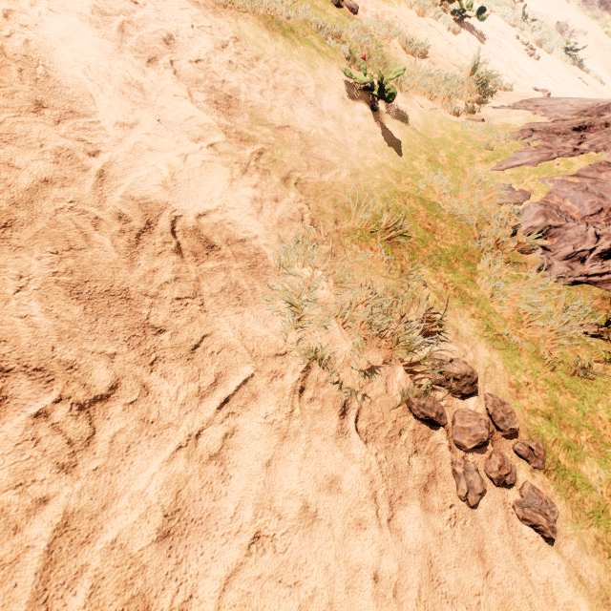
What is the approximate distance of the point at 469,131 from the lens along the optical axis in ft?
10.3

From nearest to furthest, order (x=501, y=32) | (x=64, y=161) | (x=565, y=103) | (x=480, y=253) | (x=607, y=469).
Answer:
(x=64, y=161) < (x=607, y=469) < (x=480, y=253) < (x=565, y=103) < (x=501, y=32)

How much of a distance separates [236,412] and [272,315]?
45 centimetres

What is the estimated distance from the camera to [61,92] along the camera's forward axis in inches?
60.6

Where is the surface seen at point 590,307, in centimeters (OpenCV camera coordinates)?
(192, 2, 206)

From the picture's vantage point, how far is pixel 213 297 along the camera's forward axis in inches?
51.4

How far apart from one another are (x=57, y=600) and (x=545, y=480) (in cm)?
187

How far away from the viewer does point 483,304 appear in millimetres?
1944

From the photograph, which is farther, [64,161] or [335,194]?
[335,194]

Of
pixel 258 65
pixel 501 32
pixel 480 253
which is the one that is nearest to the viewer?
pixel 480 253

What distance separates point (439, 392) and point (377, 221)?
1023 mm

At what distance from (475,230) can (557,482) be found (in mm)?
1634

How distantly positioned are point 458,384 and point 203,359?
119 centimetres

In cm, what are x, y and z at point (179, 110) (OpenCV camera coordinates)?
(-73, -113, 177)

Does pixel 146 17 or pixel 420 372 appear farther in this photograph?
pixel 146 17

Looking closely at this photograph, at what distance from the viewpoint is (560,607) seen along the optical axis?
3.80 ft

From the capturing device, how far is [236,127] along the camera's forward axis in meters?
1.91

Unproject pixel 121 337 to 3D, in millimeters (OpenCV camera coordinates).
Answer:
(-660, 115, 1097)

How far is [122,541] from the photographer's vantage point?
2.70ft

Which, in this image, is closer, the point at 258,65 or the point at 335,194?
the point at 335,194

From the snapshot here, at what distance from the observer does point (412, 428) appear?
1.31 m

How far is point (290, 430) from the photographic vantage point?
114cm

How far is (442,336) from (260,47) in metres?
2.76
